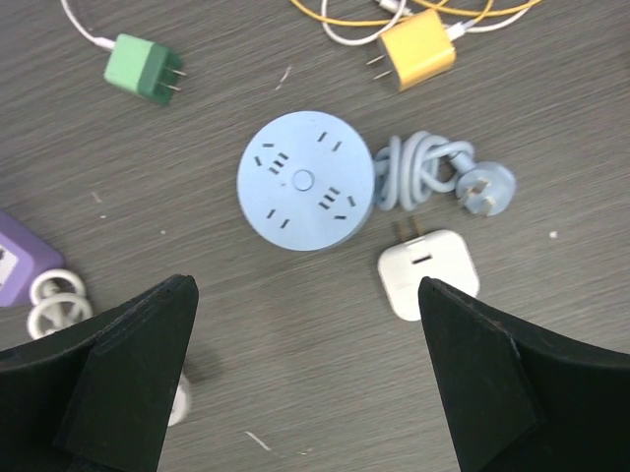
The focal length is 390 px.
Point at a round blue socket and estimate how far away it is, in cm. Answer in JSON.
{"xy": [305, 182], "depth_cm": 27.4}
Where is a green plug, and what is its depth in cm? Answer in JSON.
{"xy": [143, 68], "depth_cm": 29.3}
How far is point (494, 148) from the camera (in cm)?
29.1
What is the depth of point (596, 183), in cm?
28.3
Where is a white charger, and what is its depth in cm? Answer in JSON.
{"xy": [438, 255], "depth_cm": 28.0}
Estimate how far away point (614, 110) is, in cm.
28.1
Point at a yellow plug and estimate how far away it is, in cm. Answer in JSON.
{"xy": [418, 49], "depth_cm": 27.0}
